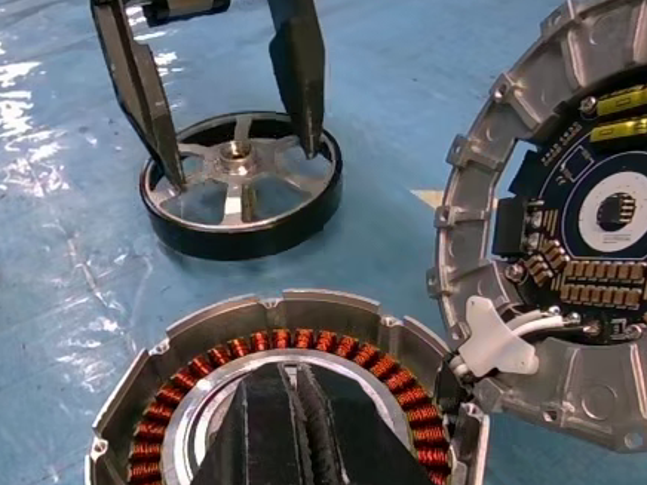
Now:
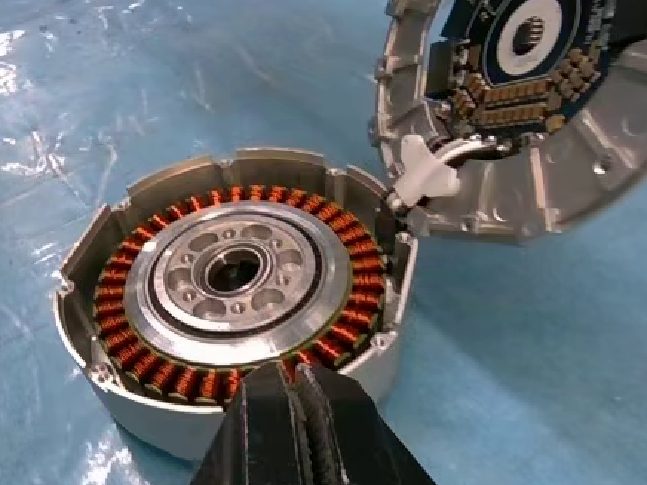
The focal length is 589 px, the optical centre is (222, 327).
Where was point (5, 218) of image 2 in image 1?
[35, 337]
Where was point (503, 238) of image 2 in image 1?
[598, 439]
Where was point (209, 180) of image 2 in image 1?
[254, 320]
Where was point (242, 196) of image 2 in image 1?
[289, 342]
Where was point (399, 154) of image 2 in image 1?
[465, 315]
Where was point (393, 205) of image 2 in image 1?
[458, 370]
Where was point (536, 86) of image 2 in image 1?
[629, 270]
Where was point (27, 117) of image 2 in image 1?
[63, 223]
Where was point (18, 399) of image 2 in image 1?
out of view
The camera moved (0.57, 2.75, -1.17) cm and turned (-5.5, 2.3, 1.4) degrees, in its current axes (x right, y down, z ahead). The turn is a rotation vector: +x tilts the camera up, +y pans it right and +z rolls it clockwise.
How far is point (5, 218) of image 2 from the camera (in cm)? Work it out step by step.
In image 1: (35, 337)
Lens distortion: small
With the camera's turn undone = (35, 337) rotated by (5.5, -2.3, -1.4) degrees = (8, 285)
Disparity in y = 285 - 218 = 67 px
Pixels from centre = 285 - 327 = -42 px
Depth = (focal length × move down - pixels from centre × move ahead) / disparity = (589 × 2.75 - (-42) × (-1.17)) / 67 = (1619.75 - 49.14) / 67 = 1570.61 / 67 = 23.4 cm
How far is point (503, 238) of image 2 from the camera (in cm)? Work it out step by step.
In image 1: (598, 439)
Lens distortion: small
With the camera's turn undone = (598, 439) rotated by (5.5, -2.3, -1.4) degrees = (563, 371)
Disparity in y = 371 - 238 = 133 px
Pixels from centre = 371 - 327 = 44 px
Depth = (focal length × move down - pixels from centre × move ahead) / disparity = (589 × 2.75 - 44 × (-1.17)) / 133 = (1619.75 - (-51.48)) / 133 = 1671.23 / 133 = 12.6 cm
